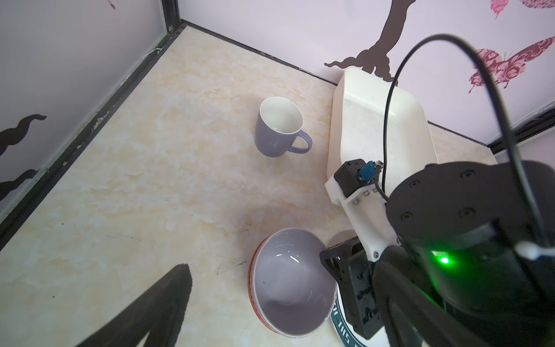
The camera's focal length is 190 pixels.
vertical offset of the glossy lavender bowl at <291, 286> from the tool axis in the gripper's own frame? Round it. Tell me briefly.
Go 0.19 m down.
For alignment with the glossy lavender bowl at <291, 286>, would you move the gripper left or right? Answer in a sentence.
In the photo, the glossy lavender bowl at <291, 286> is found to the right of the gripper.
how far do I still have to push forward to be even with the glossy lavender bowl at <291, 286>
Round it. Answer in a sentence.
Only counting the approach direction, the glossy lavender bowl at <291, 286> is forward of the fingertip plane by 0.12 m.
